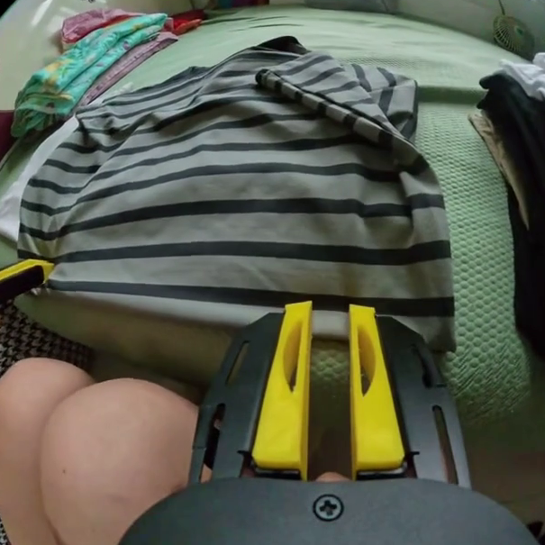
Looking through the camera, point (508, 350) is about 11.6 cm away.
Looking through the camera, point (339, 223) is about 17.4 cm away.
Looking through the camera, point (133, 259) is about 21.9 cm away.
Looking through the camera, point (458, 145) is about 20.6 cm away.
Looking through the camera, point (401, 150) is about 16.4 cm away.
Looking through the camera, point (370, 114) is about 18.1 cm away.
